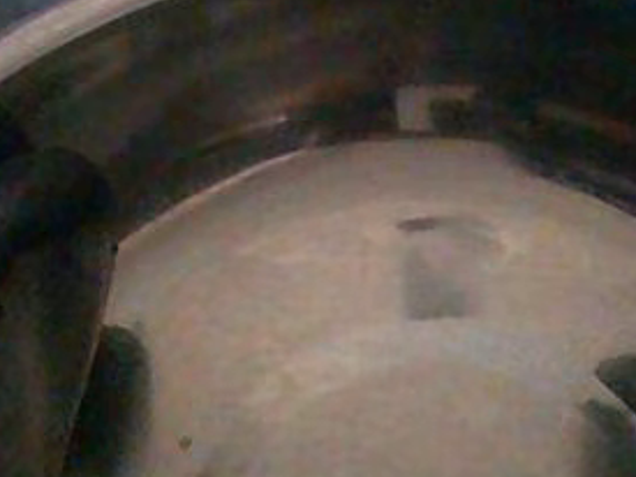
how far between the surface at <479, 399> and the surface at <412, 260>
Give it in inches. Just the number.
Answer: 0.8
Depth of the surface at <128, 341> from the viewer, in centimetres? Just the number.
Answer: 11.5
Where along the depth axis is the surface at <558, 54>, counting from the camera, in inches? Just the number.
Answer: 4.7
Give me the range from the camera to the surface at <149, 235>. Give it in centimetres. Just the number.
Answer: 12.0
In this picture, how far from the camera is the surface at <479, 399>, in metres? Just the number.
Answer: 0.112
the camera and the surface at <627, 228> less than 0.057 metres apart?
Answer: No.
